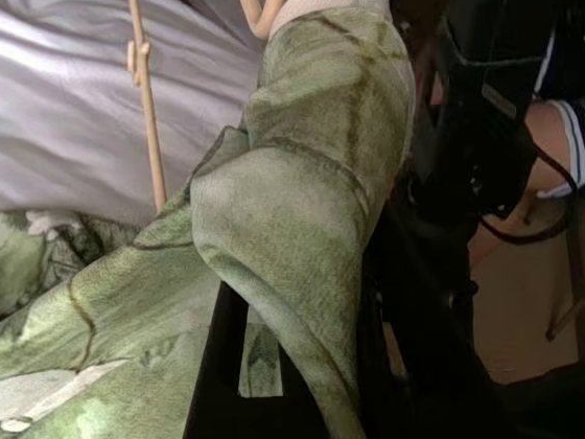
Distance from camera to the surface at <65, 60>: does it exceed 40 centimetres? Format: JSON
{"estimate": true}
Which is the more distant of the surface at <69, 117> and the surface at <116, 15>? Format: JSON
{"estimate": "surface at <116, 15>"}
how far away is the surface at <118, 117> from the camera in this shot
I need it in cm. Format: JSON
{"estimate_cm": 57.1}
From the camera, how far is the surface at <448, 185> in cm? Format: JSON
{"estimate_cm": 53.1}
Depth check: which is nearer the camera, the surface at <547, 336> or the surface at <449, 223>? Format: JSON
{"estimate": "surface at <449, 223>"}
